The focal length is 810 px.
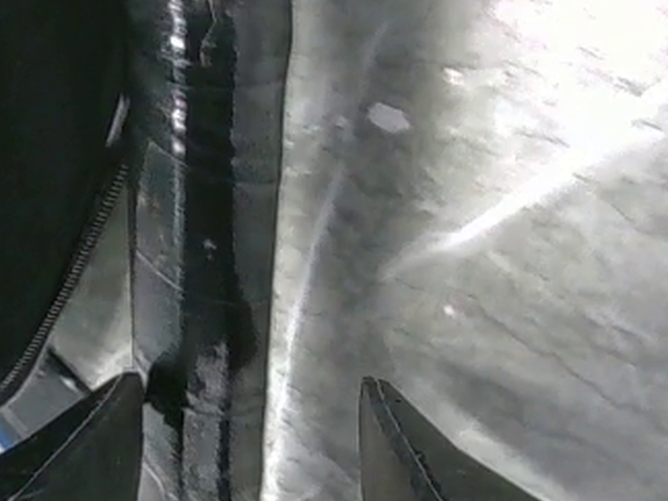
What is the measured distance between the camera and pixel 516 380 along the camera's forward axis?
154 mm

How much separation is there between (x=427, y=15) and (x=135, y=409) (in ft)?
0.27

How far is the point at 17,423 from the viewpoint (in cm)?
28.3

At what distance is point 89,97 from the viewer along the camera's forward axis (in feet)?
0.57

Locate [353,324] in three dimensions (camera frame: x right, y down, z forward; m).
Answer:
(0.004, 0.016, 0.174)

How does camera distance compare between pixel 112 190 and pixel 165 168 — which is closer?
pixel 165 168

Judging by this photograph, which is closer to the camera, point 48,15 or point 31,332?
point 48,15

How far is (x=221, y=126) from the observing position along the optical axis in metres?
0.12

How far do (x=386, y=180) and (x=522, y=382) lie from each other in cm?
4.6

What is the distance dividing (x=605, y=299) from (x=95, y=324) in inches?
5.95

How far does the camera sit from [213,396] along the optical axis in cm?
14.1

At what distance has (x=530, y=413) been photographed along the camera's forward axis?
0.505ft

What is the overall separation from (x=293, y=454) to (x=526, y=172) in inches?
3.86

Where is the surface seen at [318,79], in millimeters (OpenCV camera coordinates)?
(-3, -33, 158)

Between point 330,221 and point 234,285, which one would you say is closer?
point 234,285

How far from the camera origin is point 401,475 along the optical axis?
0.10 meters

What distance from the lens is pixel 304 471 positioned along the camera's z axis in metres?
0.20

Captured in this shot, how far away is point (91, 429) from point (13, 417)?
19.5 centimetres

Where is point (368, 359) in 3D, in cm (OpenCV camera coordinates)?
(0.7, 2.4, 17.4)

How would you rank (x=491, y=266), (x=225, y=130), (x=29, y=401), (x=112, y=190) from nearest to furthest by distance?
(x=225, y=130), (x=491, y=266), (x=112, y=190), (x=29, y=401)

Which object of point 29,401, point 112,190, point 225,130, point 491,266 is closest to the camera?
point 225,130

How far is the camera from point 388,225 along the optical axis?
6.28 inches
